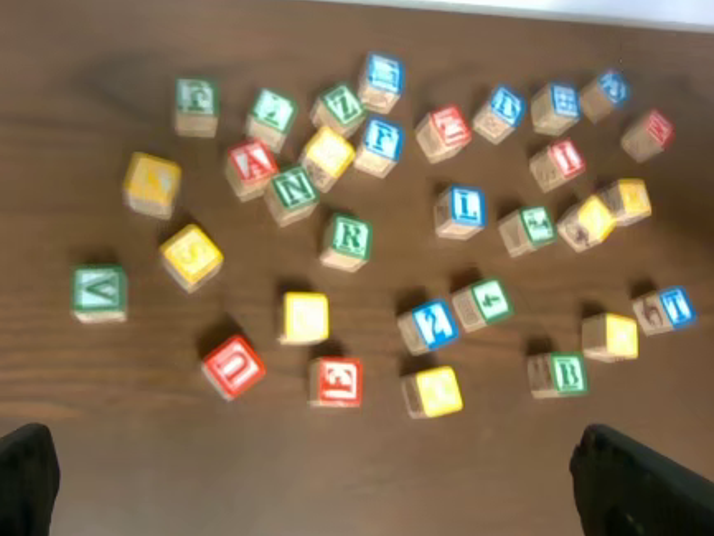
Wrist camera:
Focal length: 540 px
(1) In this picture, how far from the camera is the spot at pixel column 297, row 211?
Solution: Approx. 15.8 inches
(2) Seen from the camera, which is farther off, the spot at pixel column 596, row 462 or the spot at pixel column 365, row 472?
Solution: The spot at pixel column 365, row 472
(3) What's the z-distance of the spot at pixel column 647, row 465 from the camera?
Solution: Approx. 3.2 inches
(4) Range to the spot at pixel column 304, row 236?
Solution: Approx. 16.6 inches
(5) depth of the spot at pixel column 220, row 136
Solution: Approx. 16.6 inches
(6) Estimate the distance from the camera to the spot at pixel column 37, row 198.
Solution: Approx. 14.2 inches
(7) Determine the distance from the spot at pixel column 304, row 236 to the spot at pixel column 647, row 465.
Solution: Approx. 14.0 inches
